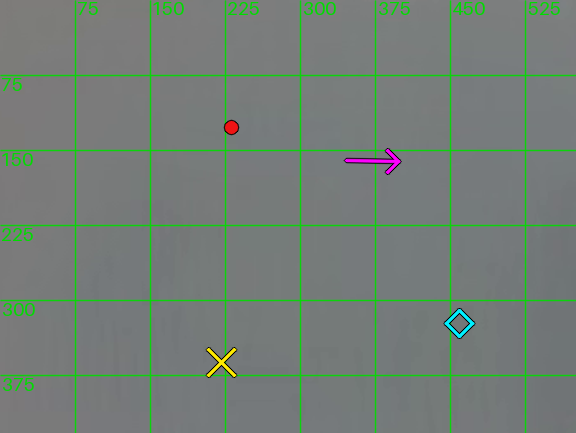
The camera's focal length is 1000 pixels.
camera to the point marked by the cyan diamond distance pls around 47.4 centimetres
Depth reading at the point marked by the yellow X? around 46.3 centimetres
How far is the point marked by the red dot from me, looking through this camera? around 48.2 centimetres
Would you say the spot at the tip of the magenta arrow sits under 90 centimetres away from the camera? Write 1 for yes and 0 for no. 1
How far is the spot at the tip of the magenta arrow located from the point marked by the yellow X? around 12.7 centimetres
